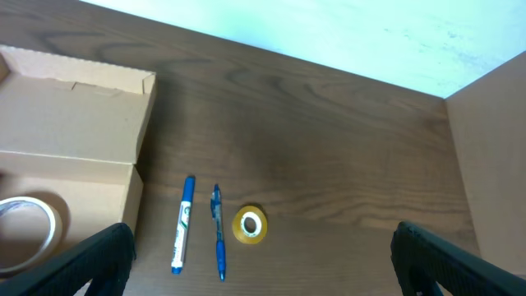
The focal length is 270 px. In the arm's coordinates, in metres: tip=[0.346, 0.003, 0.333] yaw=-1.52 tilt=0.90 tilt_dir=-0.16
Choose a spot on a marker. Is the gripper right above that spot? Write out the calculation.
Marker: at (183, 221)
Spot straight below the gripper: (202, 265)
Gap right in the picture: about -0.035 m
Gap up in the picture: about 0.060 m
Picture right, in the arm's axes = (cos(yaw), sin(yaw)) = (cos(-1.52), sin(-1.52)) = (0.051, -0.999)
Picture up, in the arm's axes = (-sin(yaw), cos(yaw)) = (0.999, 0.051)
Move = gap right * picture right + gap up * picture up = -0.035 * (0.051, -0.999) + 0.060 * (0.999, 0.051) = (0.058, 0.038) m
Target = tip + move = (0.346, 0.003) + (0.058, 0.038) = (0.404, 0.041) m
Length of the move = sqrt(0.058^2 + 0.038^2) = 0.069 m
Lined up (within 0.02 m)? 0.069 >= 0.02, so no
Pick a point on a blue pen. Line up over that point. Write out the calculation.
Blue pen: at (216, 196)
Spot straight below the gripper: (202, 265)
Gap right in the picture: about 0.012 m
Gap up in the picture: about 0.105 m
Picture right, in the arm's axes = (cos(yaw), sin(yaw)) = (cos(-1.52), sin(-1.52)) = (0.051, -0.999)
Picture up, in the arm's axes = (-sin(yaw), cos(yaw)) = (0.999, 0.051)
Move = gap right * picture right + gap up * picture up = 0.012 * (0.051, -0.999) + 0.105 * (0.999, 0.051) = (0.106, -0.007) m
Target = tip + move = (0.346, 0.003) + (0.106, -0.007) = (0.452, -0.004) m
Length of the move = sqrt(0.106^2 + (-0.007)^2) = 0.106 m
Lined up already (within 0.02 m)? 0.106 >= 0.02, so no
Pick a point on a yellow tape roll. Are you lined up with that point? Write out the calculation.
Yellow tape roll: at (247, 237)
Spot straight below the gripper: (202, 265)
Gap right in the picture: about 0.064 m
Gap up in the picture: about 0.042 m
Picture right, in the arm's axes = (cos(yaw), sin(yaw)) = (cos(-1.52), sin(-1.52)) = (0.051, -0.999)
Picture up, in the arm's axes = (-sin(yaw), cos(yaw)) = (0.999, 0.051)
Move = gap right * picture right + gap up * picture up = 0.064 * (0.051, -0.999) + 0.042 * (0.999, 0.051) = (0.045, -0.062) m
Target = tip + move = (0.346, 0.003) + (0.045, -0.062) = (0.391, -0.059) m
Length of the move = sqrt(0.045^2 + (-0.062)^2) = 0.077 m
Lined up (within 0.02 m)? 0.077 >= 0.02, so no
